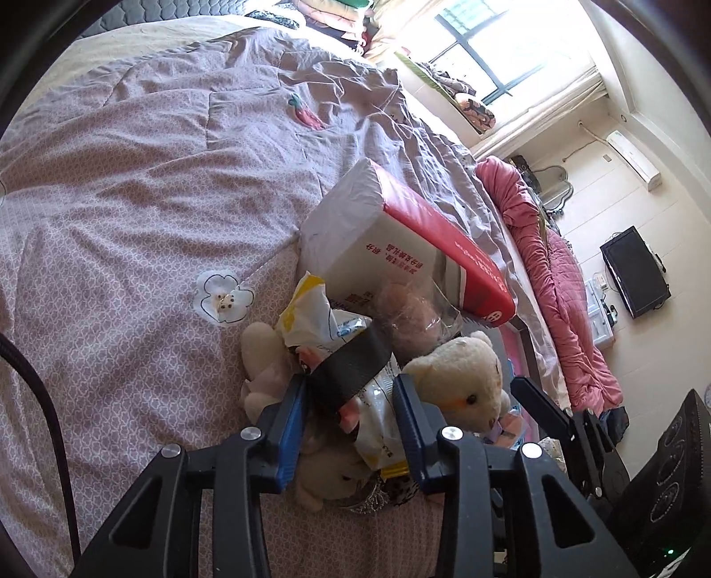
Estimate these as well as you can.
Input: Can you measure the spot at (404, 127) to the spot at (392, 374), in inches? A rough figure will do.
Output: It comes to 22 inches.
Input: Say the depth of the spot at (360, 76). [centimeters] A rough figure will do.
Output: Roughly 41 centimeters.
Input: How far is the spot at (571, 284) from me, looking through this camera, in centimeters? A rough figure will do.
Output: Depth: 87 centimeters.
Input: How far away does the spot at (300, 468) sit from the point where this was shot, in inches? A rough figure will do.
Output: Around 5 inches.
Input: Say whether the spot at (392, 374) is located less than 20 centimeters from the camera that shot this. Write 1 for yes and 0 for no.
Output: 1
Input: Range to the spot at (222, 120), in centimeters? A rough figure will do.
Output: Somewhere near 18 centimeters.
